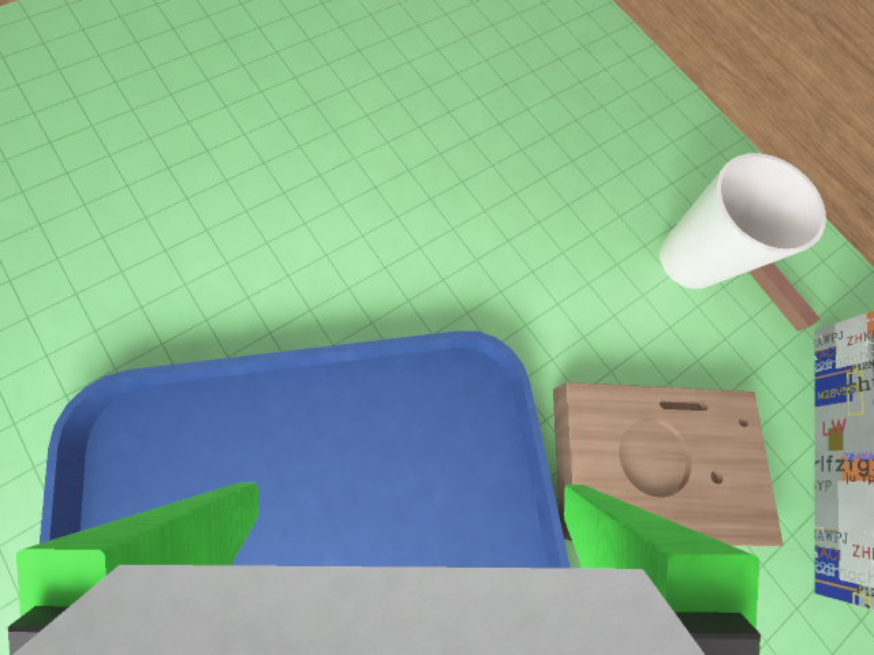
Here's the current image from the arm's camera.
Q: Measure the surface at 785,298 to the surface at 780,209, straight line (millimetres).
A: 79 mm
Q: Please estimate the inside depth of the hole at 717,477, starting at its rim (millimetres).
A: 6 mm
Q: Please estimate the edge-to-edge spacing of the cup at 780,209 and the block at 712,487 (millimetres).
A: 85 mm
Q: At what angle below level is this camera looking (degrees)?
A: 71°
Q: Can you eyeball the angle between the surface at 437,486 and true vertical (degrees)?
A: 90°
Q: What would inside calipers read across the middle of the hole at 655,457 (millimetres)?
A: 50 mm
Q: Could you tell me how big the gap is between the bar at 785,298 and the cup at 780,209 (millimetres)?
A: 17 mm
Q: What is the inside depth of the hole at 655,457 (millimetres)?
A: 6 mm
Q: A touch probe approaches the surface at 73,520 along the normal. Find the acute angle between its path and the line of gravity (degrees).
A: 90°
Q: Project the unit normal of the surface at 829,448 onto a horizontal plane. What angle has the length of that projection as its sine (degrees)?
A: 90°
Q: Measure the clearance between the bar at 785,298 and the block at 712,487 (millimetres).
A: 91 mm
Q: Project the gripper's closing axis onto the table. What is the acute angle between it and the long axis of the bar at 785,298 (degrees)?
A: 58°
